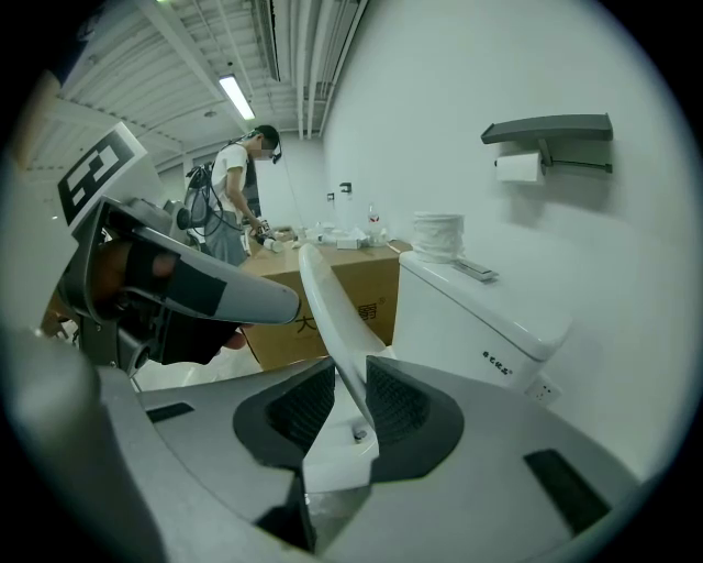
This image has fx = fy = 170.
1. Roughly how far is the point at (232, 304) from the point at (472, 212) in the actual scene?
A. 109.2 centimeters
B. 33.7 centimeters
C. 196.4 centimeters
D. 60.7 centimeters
D
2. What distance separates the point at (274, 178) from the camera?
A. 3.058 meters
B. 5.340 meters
A
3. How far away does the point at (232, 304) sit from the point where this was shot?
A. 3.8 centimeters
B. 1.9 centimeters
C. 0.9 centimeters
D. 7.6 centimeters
D
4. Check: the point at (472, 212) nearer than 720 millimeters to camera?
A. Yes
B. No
A
